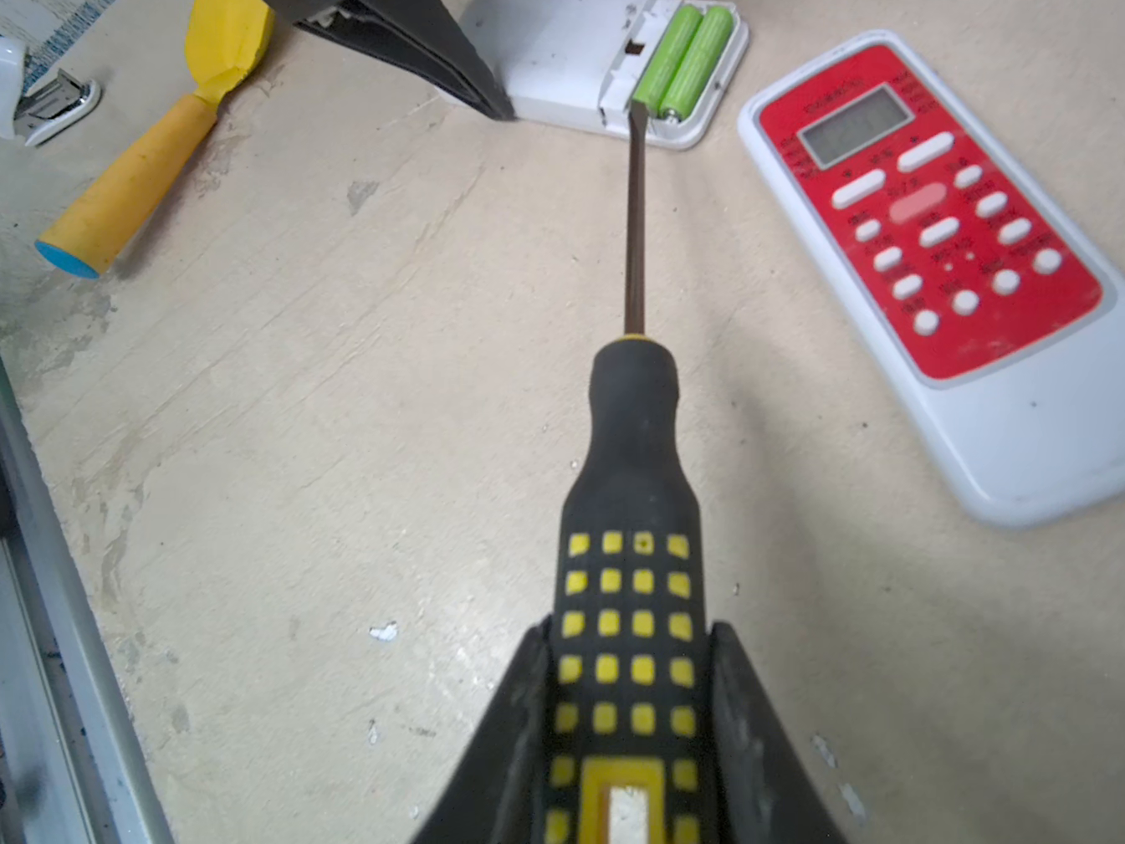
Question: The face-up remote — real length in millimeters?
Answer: about 131 mm

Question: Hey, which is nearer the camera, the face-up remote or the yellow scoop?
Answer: the face-up remote

